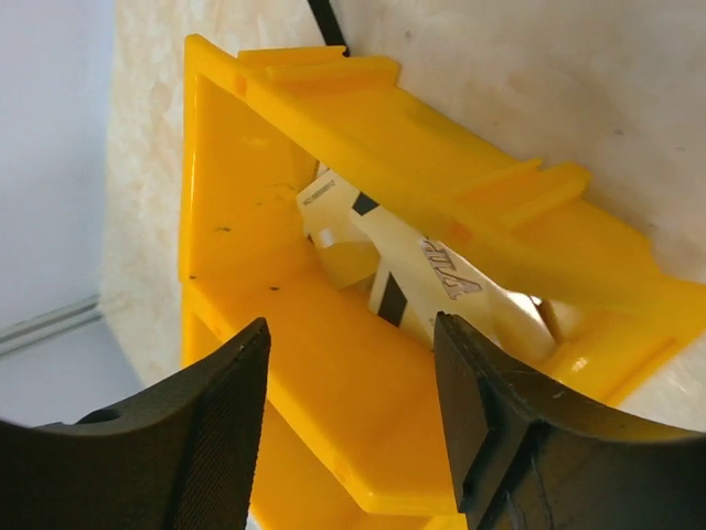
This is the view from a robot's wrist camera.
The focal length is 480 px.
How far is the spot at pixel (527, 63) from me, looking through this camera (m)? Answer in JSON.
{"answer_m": 0.16}
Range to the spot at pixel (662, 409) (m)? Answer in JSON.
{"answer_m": 0.17}
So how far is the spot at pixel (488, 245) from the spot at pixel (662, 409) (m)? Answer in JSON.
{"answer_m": 0.12}
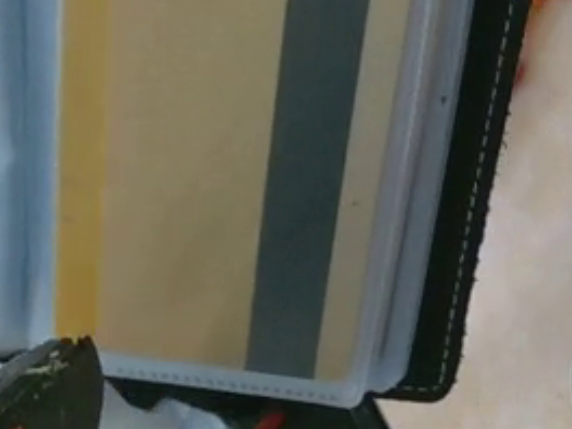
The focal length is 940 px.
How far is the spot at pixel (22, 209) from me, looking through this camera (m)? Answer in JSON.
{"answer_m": 0.17}
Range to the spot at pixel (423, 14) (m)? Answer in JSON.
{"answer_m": 0.15}
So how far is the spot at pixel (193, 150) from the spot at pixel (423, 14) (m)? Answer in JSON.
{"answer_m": 0.04}
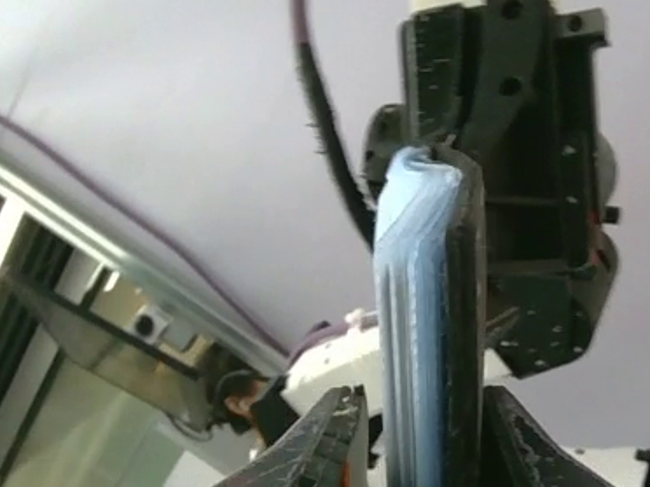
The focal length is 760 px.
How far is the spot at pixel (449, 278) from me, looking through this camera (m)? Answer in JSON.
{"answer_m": 0.09}
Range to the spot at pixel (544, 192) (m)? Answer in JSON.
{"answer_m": 0.26}
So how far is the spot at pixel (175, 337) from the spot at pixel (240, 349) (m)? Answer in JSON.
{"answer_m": 0.08}
